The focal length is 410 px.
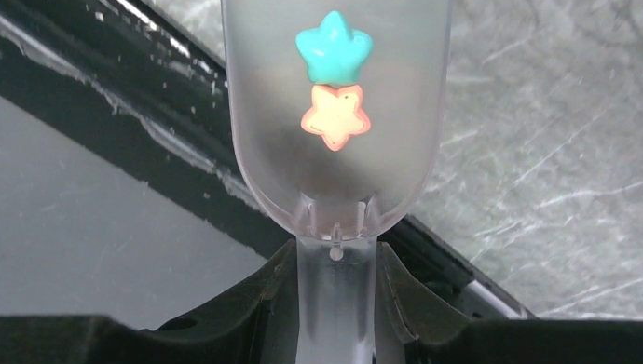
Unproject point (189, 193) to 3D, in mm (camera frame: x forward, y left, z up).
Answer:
(337, 106, -9)

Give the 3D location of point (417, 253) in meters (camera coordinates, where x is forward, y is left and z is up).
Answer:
(0.359, -0.088, -0.065)

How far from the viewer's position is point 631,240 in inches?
13.40

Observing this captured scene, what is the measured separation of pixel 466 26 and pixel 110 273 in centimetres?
37.7

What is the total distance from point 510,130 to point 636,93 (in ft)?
0.292

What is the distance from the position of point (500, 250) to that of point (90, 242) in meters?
0.372

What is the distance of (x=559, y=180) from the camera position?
0.312m

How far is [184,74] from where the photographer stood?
0.940ft

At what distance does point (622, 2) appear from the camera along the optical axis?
240 mm

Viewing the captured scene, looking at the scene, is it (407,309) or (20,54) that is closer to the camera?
(407,309)

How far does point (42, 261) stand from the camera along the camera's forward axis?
1.294 ft

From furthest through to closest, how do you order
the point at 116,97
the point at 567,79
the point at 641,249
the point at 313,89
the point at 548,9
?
the point at 641,249
the point at 116,97
the point at 567,79
the point at 548,9
the point at 313,89

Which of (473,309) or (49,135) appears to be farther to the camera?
(473,309)

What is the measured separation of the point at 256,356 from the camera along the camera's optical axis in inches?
2.79

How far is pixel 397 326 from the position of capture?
0.069 meters

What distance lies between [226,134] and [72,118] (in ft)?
0.360

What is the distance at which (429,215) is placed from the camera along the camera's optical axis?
33.9 cm

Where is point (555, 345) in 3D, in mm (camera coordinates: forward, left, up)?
(30, -19, -13)

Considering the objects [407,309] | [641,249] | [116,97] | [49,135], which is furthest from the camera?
[641,249]

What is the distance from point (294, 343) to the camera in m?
0.112

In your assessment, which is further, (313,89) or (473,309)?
(473,309)

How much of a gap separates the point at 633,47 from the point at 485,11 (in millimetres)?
105

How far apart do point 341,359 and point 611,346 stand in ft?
0.342
